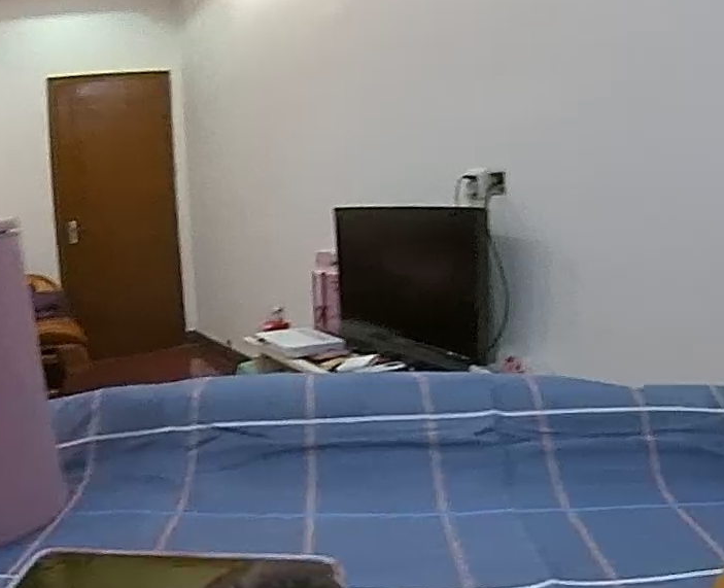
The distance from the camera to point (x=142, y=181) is 4.28 metres.
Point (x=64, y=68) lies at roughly 3.90 metres from the camera.
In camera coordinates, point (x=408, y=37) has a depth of 2.11 metres.
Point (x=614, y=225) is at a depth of 1.48 metres.
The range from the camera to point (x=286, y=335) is 2.42 metres.
